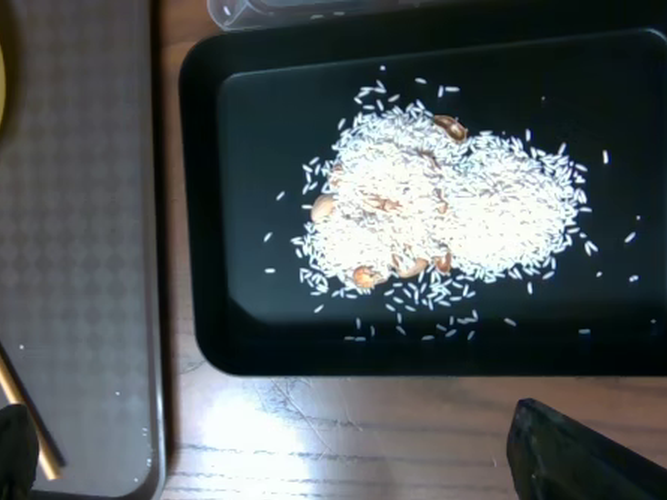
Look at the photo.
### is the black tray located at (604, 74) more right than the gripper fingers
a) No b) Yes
b) Yes

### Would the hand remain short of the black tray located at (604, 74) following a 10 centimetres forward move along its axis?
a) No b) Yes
b) Yes

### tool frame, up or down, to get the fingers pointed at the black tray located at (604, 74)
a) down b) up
b) up

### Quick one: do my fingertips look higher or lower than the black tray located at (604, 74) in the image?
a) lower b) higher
a) lower

